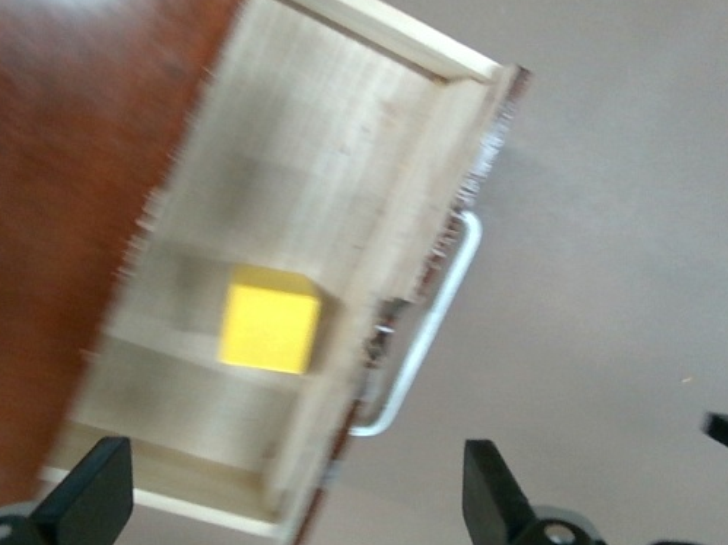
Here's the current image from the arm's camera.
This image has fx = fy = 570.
Point 543,54 — depth? [millimeters] Roughly is fine. Don't use digits. -> Four hundred seventy-five millimetres
which one is more distant point 628,480 or point 97,370 -> Point 628,480
From where this photo was taken, how far away is point 204,480? [millimeters] Roughly is fine. Don't use digits. -> Three hundred eighty millimetres
I need to know which is nearer the camera, point 572,407 or point 78,38. -> Point 78,38
I want to know how far point 642,260 is from the camera. [millimeters] Roughly is fine. Don't use digits. -> Five hundred thirty-eight millimetres
How far are point 642,260 and point 628,480 from each other? [millimeters] Roughly is fine. Don't use digits. -> Two hundred thirty-five millimetres
What's the 3D distance point 572,407 to point 97,370? [millimeters] Roughly is fine. Don't use digits. -> Four hundred thirty-seven millimetres
